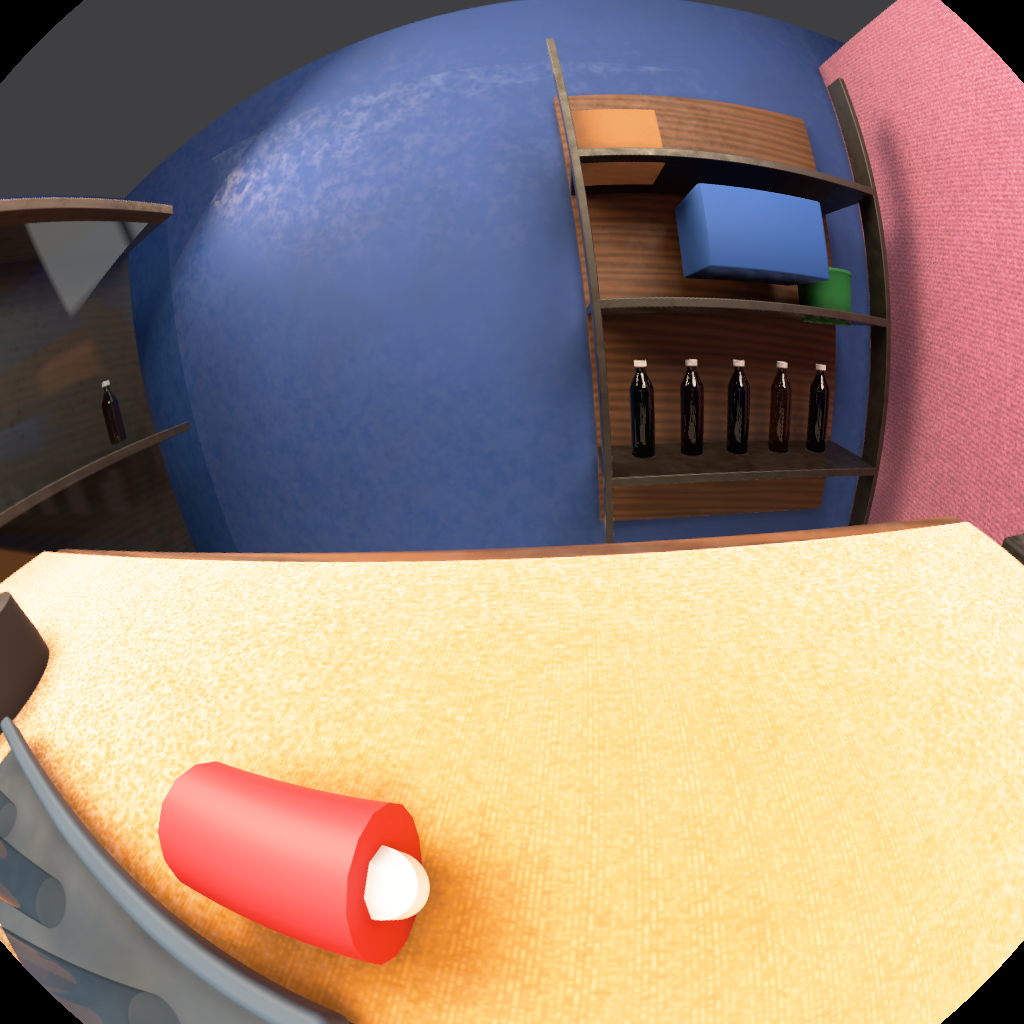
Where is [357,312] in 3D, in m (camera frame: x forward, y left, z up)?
(1.214, 0.538, 0.695)

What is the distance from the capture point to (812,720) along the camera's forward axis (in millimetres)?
119

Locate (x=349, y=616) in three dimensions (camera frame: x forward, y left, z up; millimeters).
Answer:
(233, 102, -66)

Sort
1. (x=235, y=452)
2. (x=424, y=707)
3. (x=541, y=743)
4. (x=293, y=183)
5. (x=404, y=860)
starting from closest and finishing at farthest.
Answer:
(x=404, y=860)
(x=541, y=743)
(x=424, y=707)
(x=293, y=183)
(x=235, y=452)

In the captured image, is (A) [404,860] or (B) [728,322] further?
(B) [728,322]

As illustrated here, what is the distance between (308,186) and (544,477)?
56.60 inches

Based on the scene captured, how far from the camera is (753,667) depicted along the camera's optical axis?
6.09 inches

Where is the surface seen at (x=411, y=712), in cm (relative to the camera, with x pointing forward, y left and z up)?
(16.2, 4.5, -9.0)

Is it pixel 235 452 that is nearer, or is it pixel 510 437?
pixel 510 437

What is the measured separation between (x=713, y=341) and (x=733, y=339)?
7.2 cm

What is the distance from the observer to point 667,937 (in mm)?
63

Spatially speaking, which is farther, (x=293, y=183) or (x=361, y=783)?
(x=293, y=183)

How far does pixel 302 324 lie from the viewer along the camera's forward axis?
4.094ft

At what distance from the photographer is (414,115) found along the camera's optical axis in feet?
2.856

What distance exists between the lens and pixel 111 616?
240 millimetres

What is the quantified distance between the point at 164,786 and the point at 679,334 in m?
1.379

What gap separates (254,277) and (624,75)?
1.554 m

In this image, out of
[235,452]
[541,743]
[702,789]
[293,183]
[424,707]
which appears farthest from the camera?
[235,452]

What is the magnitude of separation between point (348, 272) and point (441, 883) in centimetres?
153.1

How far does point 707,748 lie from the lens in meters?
0.124

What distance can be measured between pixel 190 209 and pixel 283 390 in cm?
110.7

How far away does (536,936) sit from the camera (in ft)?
0.231

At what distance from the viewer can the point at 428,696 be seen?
0.171 m
